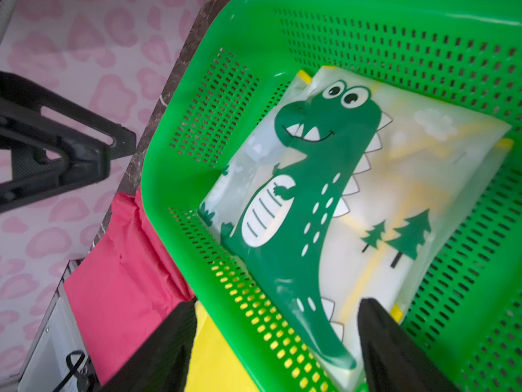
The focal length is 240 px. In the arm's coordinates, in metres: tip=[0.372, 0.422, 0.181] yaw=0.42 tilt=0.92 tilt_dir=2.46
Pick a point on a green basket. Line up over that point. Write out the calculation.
Green basket: pixel (511, 318)
Going straight down, the gripper lands at: (340, 293)
Offset right in the image ≈ 0.103 m
Offset up in the image ≈ -0.015 m
Image right, in the arm's axes = (cos(yaw), sin(yaw)) = (cos(0.42), sin(0.42)) = (0.913, 0.408)
Image up, in the arm's axes = (-sin(yaw), cos(yaw)) = (-0.408, 0.913)
Move = offset right × image right + offset up × image up = 0.103 × (0.913, 0.408) + (-0.015) × (-0.408, 0.913) = (0.100, 0.028) m
Target = tip + move = (0.372, 0.422) + (0.100, 0.028) = (0.472, 0.450) m
Distance to move = √(0.100² + 0.028²) = 0.104 m
Lined up to begin with (within 0.02 m)? 0.104 ≥ 0.02, so no
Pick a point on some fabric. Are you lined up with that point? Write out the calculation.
Fabric: pixel (126, 285)
Going straight down, the gripper lands at: (340, 293)
Offset right in the image ≈ -0.328 m
Offset up in the image ≈ -0.010 m (measured in the arm's xy plane; from this camera angle, the point appears above the landing spot)
Image right, in the arm's axes = (cos(yaw), sin(yaw)) = (cos(0.42), sin(0.42)) = (0.913, 0.408)
Image up, in the arm's axes = (-sin(yaw), cos(yaw)) = (-0.408, 0.913)
Move = offset right × image right + offset up × image up = -0.328 × (0.913, 0.408) + (-0.010) × (-0.408, 0.913) = (-0.295, -0.143) m
Target = tip + move = (0.372, 0.422) + (-0.295, -0.143) = (0.077, 0.279) m
Distance to move = √((-0.295)² + (-0.143)²) = 0.328 m
Lined up (within 0.02 m)? 0.328 ≥ 0.02, so no
